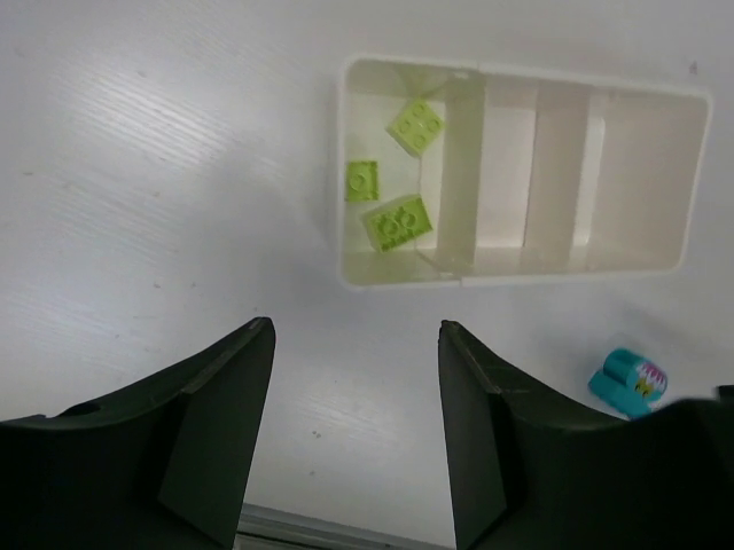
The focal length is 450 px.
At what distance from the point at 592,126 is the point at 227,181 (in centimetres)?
32.6

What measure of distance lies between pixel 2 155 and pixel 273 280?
197 mm

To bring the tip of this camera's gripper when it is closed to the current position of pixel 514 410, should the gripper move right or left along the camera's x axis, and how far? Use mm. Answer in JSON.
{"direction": "right", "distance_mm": 31}

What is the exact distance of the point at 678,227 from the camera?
35.9cm

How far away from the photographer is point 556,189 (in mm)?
371

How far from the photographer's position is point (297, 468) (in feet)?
1.351

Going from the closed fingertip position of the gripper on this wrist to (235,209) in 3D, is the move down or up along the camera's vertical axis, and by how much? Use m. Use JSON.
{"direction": "up", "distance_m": 0.070}

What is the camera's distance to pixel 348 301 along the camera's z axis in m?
0.386

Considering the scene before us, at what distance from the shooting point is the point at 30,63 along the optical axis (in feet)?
0.937

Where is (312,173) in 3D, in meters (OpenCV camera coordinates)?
(-0.043, -0.083, 0.352)

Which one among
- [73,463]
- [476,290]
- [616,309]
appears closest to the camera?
[73,463]

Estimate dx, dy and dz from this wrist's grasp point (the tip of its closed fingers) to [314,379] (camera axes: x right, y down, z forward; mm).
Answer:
(-40, 71, 245)

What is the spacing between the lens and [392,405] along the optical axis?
42.4cm

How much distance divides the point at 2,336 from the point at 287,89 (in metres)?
0.271

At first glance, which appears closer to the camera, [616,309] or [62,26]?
[62,26]

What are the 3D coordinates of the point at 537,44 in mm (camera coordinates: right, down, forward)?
(145, -200, 379)

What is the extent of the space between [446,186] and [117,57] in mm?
254

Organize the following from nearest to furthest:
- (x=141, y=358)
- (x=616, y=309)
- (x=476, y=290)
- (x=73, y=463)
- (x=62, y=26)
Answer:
(x=73, y=463)
(x=62, y=26)
(x=141, y=358)
(x=476, y=290)
(x=616, y=309)

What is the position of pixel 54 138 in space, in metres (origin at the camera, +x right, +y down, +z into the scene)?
(-0.209, -0.095, 0.298)

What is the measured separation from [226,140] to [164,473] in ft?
0.978

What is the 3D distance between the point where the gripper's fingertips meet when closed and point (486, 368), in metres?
0.060

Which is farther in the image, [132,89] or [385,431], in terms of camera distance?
[385,431]

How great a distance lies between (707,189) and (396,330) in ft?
1.208

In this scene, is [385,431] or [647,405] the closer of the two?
[385,431]

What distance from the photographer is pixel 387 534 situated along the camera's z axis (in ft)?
1.510

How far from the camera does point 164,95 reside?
310mm

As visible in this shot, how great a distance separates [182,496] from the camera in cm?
7.8
